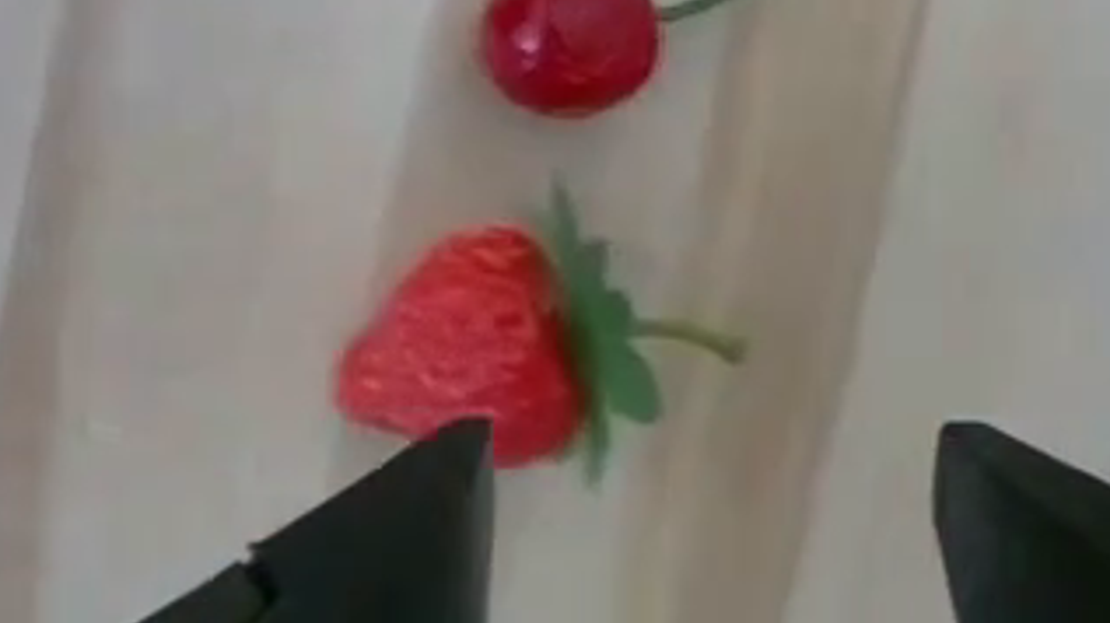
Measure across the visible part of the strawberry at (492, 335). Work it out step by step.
Actual span ~ 3.3 cm
Endpoints: (413, 267), (607, 434)
Apparent span = sqrt((607 - 413)**2 + (434 - 267)**2) = 256 px
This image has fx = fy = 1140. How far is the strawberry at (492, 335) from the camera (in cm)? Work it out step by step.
Depth = focal length * actual span / apparent span = 1140 * 3.3 / 256 = 14.7 cm
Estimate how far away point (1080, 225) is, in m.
0.20
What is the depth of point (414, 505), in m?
0.08
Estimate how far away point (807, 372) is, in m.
0.19
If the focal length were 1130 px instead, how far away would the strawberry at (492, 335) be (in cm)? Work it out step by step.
Depth = focal length * actual span / apparent span = 1130 * 3.3 / 256 = 14.6 cm
